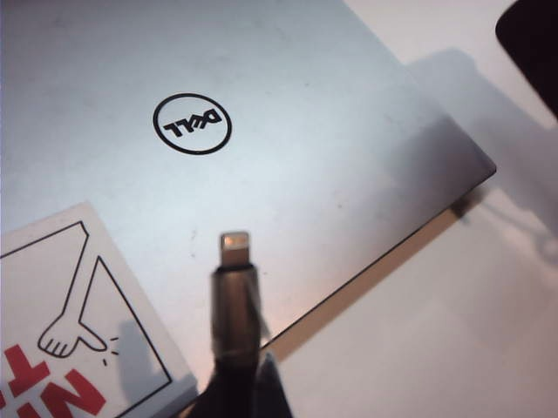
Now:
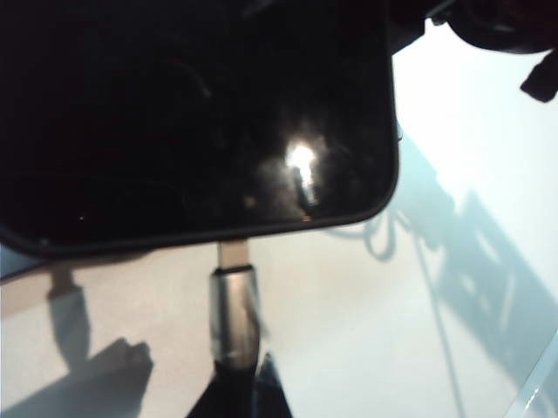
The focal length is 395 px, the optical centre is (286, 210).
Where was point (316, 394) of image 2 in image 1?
out of view
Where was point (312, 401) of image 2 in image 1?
out of view
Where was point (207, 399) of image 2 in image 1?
on the gripper
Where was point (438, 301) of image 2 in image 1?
out of view
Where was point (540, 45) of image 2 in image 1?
moved
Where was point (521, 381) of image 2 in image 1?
out of view
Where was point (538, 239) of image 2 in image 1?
out of view
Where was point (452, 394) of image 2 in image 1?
out of view
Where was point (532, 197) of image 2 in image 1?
out of view
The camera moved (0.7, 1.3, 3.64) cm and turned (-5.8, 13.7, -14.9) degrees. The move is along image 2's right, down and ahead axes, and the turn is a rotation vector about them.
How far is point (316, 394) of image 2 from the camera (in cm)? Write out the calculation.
Same point in image 1: out of view, so can't triangulate
Depth ≈ 18.7 cm
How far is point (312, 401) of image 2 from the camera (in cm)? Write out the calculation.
Same point in image 1: out of view, so can't triangulate
Depth ≈ 18.5 cm
